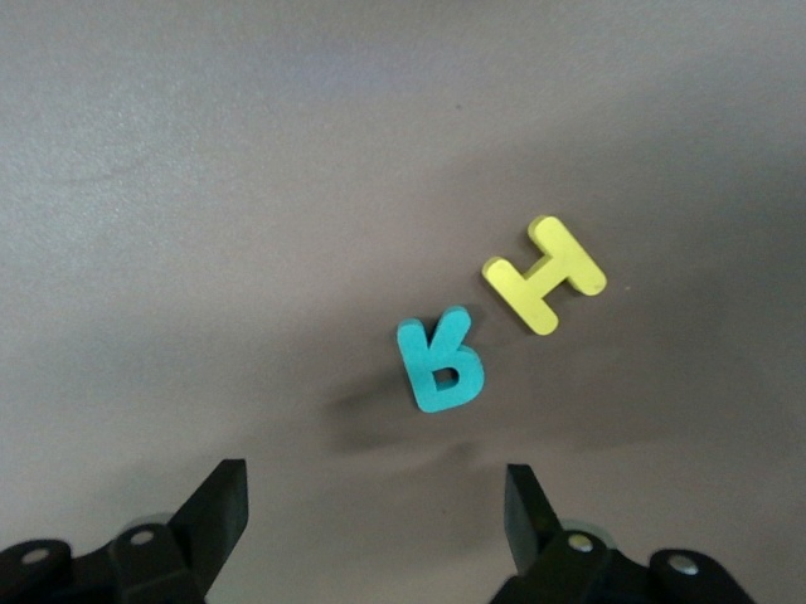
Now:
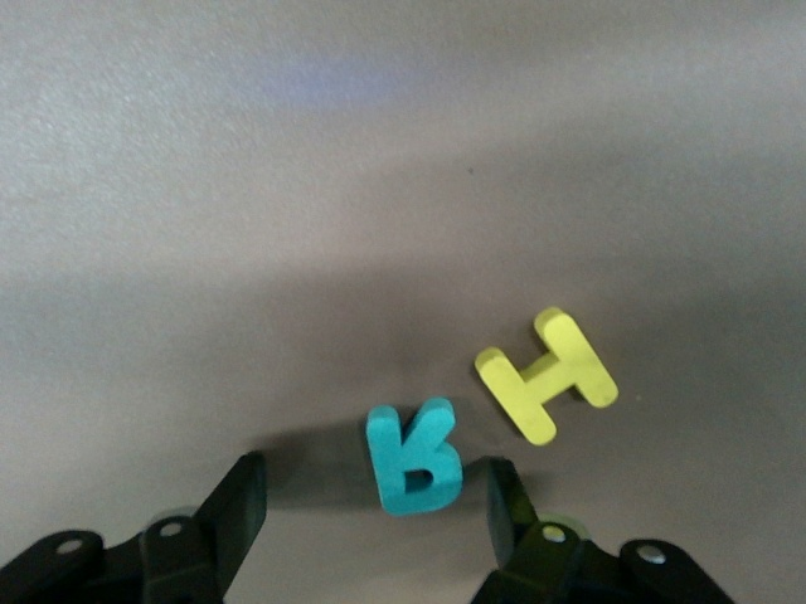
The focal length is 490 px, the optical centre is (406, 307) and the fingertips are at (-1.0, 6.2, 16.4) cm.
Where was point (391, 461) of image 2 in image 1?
[421, 364]
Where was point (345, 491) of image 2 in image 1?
[384, 394]
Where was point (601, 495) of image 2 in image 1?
[604, 376]
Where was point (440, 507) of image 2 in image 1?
[468, 400]
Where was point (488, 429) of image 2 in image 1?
[499, 328]
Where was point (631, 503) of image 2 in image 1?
[633, 382]
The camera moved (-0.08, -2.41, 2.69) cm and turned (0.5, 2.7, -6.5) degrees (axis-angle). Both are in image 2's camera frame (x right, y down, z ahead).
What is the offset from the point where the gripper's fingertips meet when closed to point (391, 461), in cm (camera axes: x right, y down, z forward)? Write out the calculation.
Match in image 1: (421, 364)
Lens distortion: small
With the camera's turn undone = (421, 364) rotated by (-0.5, -2.7, 6.5) degrees = (391, 368)
Disparity in y = 368 - 461 = -93 px
Pixels from centre = 368 - 307 = 61 px
Depth = (focal length * move down - pixels from centre * move ahead) / disparity = (490 * (-2.41) - 61 * 2.69) / (-93) = (-1180.9 - 164.09) / (-93) = -1344.99 / (-93) = 14.5 cm
Right of the camera = (x - centre x) * depth / focal length = (391 - 406) * 14.5 / 490 = -0.4 cm
Down from the camera = (y - centre y) * depth / focal length = (461 - 307) * 14.5 / 490 = 4.6 cm
From the fingertips = (right, down, depth) - fingertips = (-0.4, 4.6, 14.5) - (-1.0, 6.2, 16.4) = (0.6, -1.6, -1.9) cm
Between the fingers? no
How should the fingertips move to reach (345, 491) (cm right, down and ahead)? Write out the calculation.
Match in image 1: (384, 394)
Lens distortion: small
With the camera's turn undone = (384, 394) rotated by (-0.5, -2.7, 6.5) degrees = (351, 394)
Disparity in y = 394 - 491 = -97 px
Pixels from centre = 394 - 307 = 87 px
Depth = (focal length * move down - pixels from centre * move ahead) / disparity = (490 * (-2.41) - 87 * 2.69) / (-97) = (-1180.9 - 234.03) / (-97) = -1414.93 / (-97) = 14.6 cm
Right of the camera = (x - centre x) * depth / focal length = (345 - 406) * 14.6 / 490 = -1.8 cm
Down from the camera = (y - centre y) * depth / focal length = (491 - 307) * 14.6 / 490 = 5.5 cm
From the fingertips = (right, down, depth) - fingertips = (-1.8, 5.5, 14.6) - (-1.0, 6.2, 16.4) = (-0.8, -0.7, -1.8) cm
Between the fingers? yes
